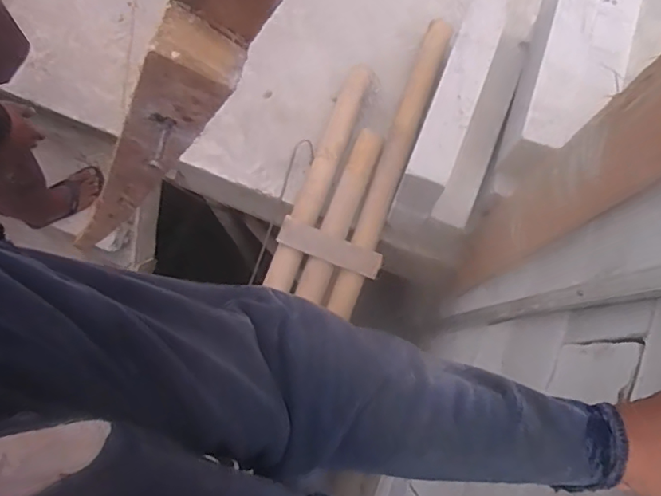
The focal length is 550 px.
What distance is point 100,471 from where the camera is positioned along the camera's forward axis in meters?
0.221

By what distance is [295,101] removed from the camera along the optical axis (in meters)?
1.739

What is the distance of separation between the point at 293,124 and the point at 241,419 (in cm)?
146.7

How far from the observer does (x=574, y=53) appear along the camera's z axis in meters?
1.320

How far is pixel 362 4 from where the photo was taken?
1.823 m

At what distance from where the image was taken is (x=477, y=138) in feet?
5.230

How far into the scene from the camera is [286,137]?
1.718 m

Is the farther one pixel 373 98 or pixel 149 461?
pixel 373 98

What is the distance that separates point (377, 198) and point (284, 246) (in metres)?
0.314

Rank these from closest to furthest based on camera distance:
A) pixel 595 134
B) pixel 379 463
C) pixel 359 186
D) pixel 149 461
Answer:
pixel 149 461
pixel 379 463
pixel 595 134
pixel 359 186

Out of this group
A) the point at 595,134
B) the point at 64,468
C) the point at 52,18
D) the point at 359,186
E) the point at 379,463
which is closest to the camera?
the point at 64,468

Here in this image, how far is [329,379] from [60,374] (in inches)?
8.14

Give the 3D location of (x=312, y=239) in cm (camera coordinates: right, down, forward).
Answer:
(-5.2, -2.4, 155.6)

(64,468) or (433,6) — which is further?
(433,6)

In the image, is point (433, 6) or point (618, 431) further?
point (433, 6)

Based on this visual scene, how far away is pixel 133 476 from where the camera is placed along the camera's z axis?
23.5 centimetres

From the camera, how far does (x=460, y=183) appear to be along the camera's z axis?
151.6cm

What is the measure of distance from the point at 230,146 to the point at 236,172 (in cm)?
8.5

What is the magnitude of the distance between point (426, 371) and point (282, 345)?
0.357 ft

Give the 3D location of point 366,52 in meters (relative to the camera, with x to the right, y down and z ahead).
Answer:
(0.117, -0.641, 1.787)

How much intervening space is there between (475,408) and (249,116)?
1.503 metres

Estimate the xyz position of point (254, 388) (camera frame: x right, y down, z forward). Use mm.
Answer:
(-48, 89, 346)

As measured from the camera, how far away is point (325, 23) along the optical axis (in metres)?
1.816
